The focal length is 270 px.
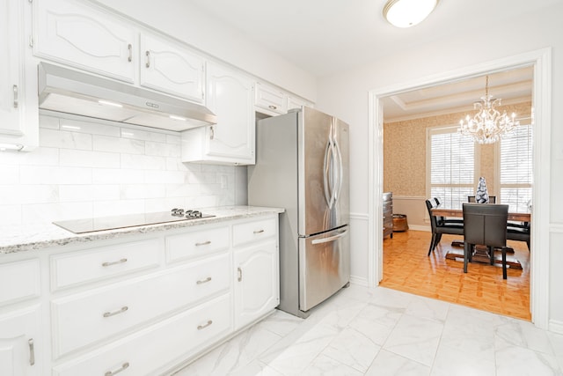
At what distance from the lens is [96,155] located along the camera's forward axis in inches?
70.4

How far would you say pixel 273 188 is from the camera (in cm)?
248

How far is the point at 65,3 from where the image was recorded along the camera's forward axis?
57.0 inches

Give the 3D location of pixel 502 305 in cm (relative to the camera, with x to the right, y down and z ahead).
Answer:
(204, 108, 248)

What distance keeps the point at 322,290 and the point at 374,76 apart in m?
2.30

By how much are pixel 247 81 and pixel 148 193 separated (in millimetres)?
1317

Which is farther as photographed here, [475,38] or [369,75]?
[369,75]

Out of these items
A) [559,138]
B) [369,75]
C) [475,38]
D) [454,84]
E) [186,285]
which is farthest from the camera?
[454,84]

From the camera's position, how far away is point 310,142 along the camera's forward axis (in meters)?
2.32

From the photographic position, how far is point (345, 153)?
9.43ft

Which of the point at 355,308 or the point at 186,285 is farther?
the point at 355,308

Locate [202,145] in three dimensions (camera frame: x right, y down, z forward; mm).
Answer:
(-623, -334, 2135)

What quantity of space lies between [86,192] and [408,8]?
2.57 m

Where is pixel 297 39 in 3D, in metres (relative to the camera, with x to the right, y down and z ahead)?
(0.15, -1.40, 2.54)

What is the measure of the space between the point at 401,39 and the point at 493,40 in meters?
0.73

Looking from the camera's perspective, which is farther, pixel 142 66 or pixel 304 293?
pixel 304 293

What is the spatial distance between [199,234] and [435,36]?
2700 mm

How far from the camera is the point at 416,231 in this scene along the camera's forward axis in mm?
6109

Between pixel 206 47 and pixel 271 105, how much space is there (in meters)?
0.84

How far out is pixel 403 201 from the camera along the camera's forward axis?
6355mm

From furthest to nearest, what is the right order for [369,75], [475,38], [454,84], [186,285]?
1. [454,84]
2. [369,75]
3. [475,38]
4. [186,285]

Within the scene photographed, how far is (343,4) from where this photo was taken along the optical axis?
2062 millimetres

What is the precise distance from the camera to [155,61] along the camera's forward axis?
181 cm
